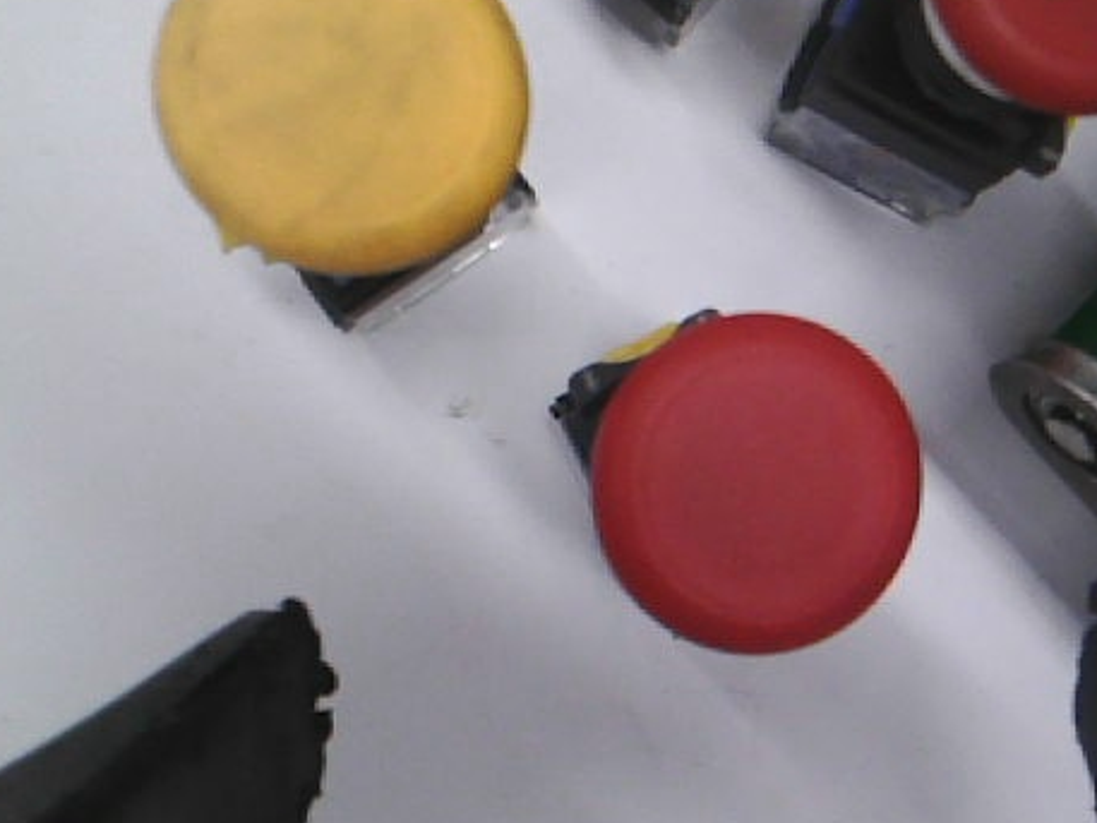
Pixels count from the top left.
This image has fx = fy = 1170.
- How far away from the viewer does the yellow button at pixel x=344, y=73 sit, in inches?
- 4.8 inches
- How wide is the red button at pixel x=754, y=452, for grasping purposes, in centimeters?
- 3.7 centimeters
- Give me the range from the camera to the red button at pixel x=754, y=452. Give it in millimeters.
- 131 millimeters
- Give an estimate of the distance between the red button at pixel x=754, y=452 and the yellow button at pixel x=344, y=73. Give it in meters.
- 0.059 meters
